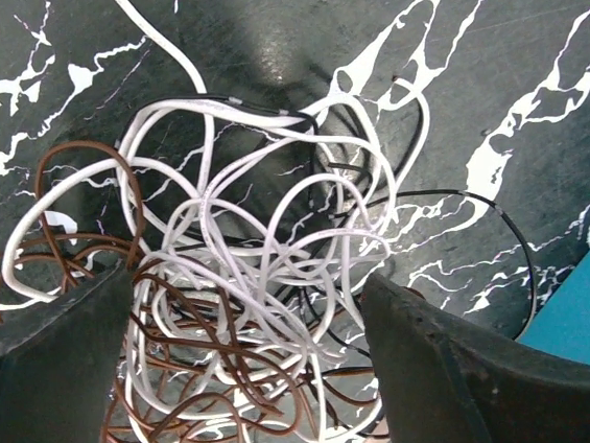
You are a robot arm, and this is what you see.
For point (16, 177) and point (435, 404), whose distance to the camera is larger? point (16, 177)
What depth does the camera see point (557, 173) at (centimeters)? 17.5 centimeters
Which is nearer to the camera, would you say: point (39, 179) or point (48, 5)? point (48, 5)
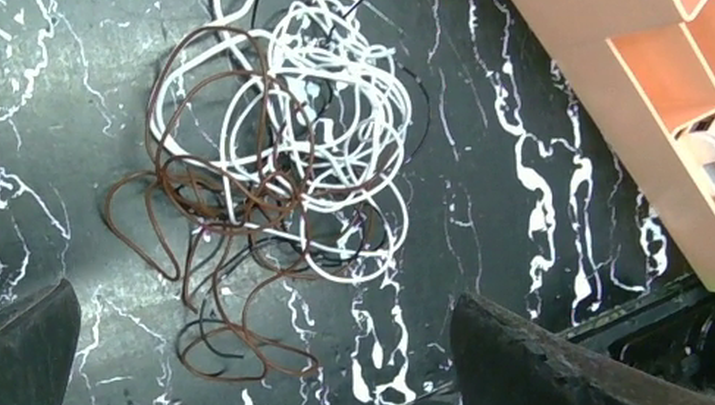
For point (191, 310) and point (18, 43), whose distance to the camera is larger? point (191, 310)
What depth does the camera see point (433, 63) at (centimeters)? 37.4 centimeters
Which is nearer to the camera, would you say: point (229, 85) or point (488, 383)? point (488, 383)
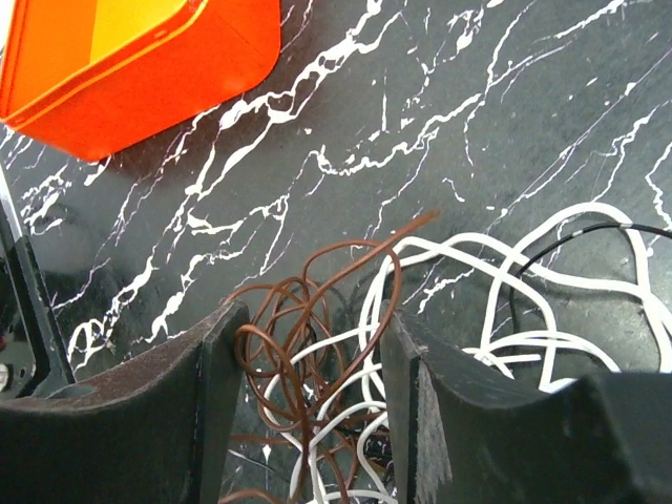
For point (6, 366) and point (370, 387), whose distance to the camera is larger? point (6, 366)
What depth does the camera see point (635, 159) at (centimeters)? 15.2 centimeters
Which is nearer to the camera, would you say: point (108, 381) or point (276, 460)? point (108, 381)
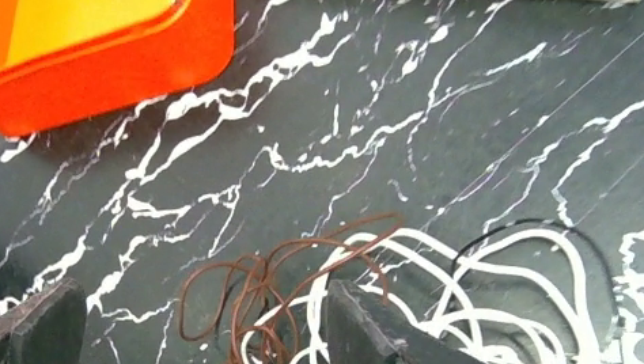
For point (492, 57) and point (19, 340), whose distance to the camera is larger? point (492, 57)
What depth does the camera see point (459, 110) at (centimeters)? 29.2 centimeters
Which is nearer to the camera, would you say: point (313, 209) or point (542, 292)? point (542, 292)
